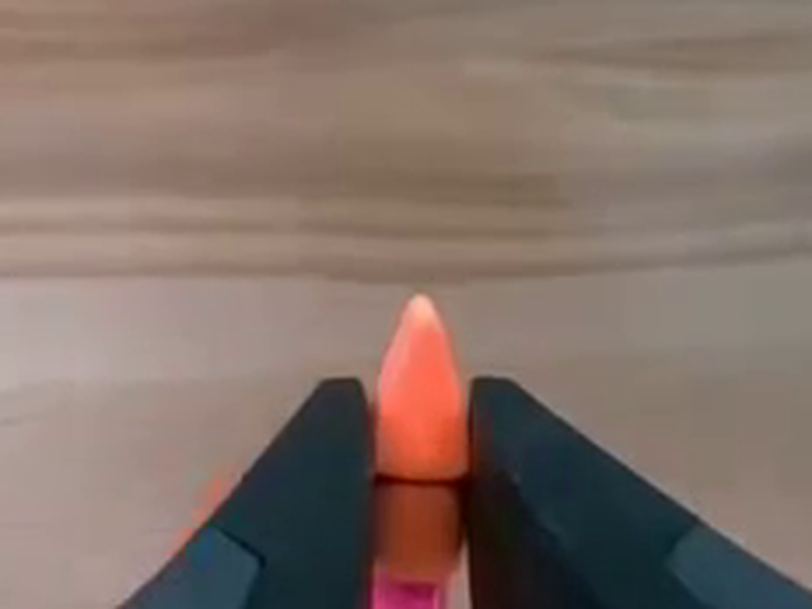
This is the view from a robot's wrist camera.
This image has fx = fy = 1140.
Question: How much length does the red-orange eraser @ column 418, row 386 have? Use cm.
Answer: 1.7 cm

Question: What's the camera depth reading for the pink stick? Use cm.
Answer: 10.3 cm

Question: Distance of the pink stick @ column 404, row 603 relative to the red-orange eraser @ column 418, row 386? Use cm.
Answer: 2.0 cm

